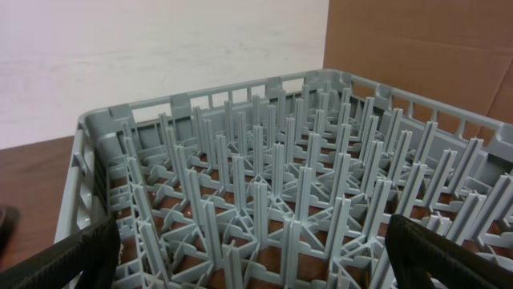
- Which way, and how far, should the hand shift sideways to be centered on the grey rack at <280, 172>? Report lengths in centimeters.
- Right by 3.2 centimeters.
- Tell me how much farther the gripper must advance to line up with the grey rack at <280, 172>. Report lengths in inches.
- 8.3 inches.
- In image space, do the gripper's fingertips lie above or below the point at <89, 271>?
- Above.
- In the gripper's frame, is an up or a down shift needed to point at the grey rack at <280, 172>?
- Down.
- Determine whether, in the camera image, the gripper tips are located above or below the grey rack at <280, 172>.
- Below.
